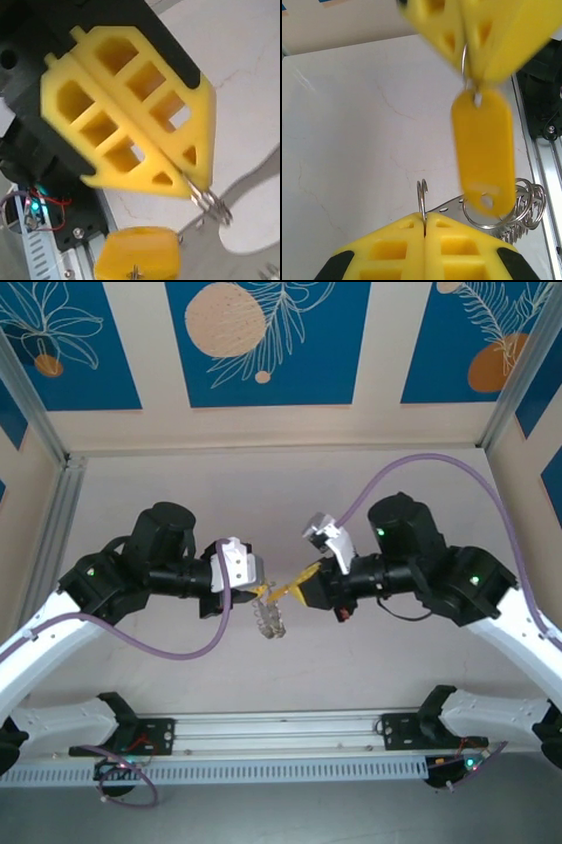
How do point x=198, y=183 and point x=94, y=228 compare, which is closer to the camera?
point x=198, y=183

Which lies at a shorter distance from the camera: point x=257, y=128 or point x=118, y=140?
point x=118, y=140

In the actual world, point x=118, y=140 is how far from point x=94, y=228 in inches?
15.5

Tell me how far into the scene point x=192, y=22 sits, measured from the camera. Measure in inches.
25.4

What's nearer the camera in this picture, point x=7, y=174 or point x=123, y=1?
point x=123, y=1

